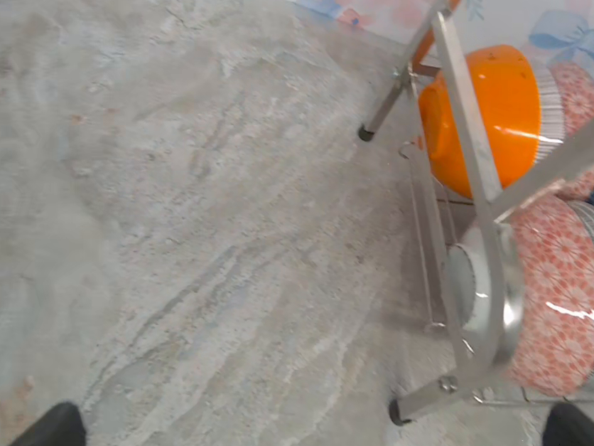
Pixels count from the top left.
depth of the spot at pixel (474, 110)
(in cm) About 28 cm.
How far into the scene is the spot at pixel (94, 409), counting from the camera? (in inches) About 12 in.
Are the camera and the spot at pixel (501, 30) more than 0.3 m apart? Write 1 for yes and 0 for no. 1
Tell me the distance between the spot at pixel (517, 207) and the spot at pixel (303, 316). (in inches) About 7 in.
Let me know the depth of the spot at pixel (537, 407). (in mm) About 390 mm.
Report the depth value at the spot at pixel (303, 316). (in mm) About 365 mm.
